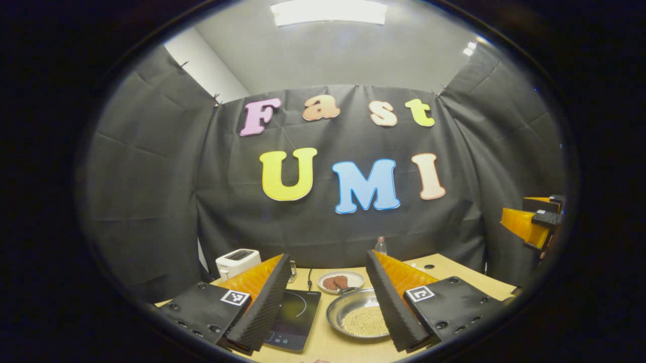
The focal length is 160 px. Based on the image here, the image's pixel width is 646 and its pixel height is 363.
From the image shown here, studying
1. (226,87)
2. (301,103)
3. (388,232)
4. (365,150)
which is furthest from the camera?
(226,87)

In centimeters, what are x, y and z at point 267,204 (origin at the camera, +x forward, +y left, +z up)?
(87.9, 31.9, -13.0)

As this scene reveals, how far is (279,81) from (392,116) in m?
2.50

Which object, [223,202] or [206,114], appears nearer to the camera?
[223,202]

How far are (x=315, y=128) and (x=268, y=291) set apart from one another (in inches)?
40.86

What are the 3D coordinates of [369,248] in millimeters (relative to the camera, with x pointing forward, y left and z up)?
(808, -258, -407)

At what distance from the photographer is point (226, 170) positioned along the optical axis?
3.059 ft

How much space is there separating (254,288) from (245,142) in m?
1.11

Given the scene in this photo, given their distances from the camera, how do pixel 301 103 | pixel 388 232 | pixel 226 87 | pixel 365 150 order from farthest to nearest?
pixel 226 87
pixel 301 103
pixel 365 150
pixel 388 232

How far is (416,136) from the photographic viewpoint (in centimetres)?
90.4

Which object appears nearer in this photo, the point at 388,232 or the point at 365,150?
the point at 388,232

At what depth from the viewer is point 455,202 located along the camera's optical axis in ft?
2.48

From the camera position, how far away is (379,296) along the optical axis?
84 mm

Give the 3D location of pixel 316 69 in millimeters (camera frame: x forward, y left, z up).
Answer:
(2085, 115, 2234)

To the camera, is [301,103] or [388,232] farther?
[301,103]

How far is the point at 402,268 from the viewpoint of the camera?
9.8 centimetres

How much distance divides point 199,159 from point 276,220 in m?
0.79

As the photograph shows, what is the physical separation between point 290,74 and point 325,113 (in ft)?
7.00

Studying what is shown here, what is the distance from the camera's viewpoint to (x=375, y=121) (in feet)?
3.17

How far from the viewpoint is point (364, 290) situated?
0.46m

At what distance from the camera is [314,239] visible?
2.772 ft

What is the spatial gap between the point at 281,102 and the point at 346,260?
1337 mm

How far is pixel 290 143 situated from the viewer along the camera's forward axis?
97.3 cm
